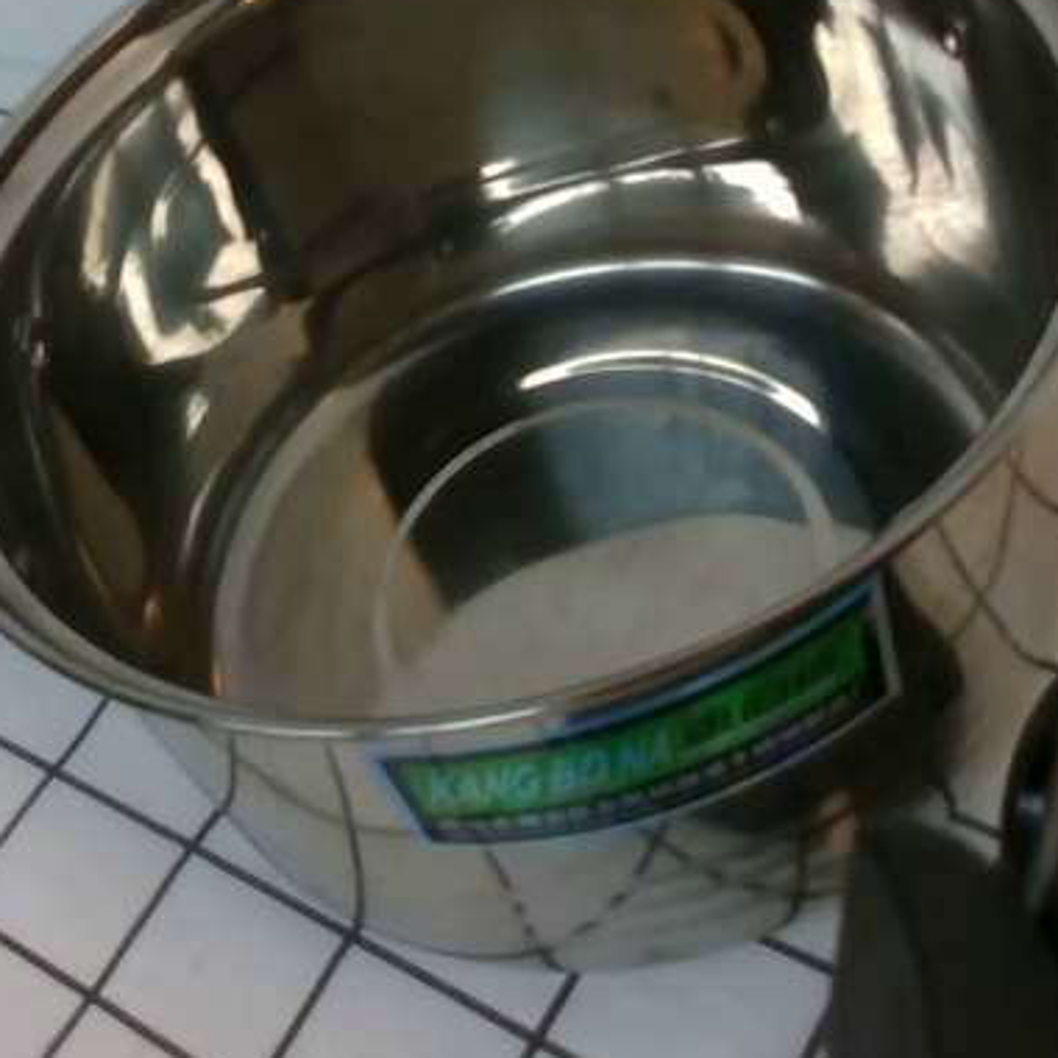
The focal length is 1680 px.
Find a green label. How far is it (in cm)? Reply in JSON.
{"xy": [636, 764], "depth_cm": 27.4}
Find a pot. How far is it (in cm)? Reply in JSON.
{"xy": [483, 366], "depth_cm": 46.3}
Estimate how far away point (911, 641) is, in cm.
27.9
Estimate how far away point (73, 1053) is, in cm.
38.6
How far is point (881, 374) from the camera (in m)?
0.41
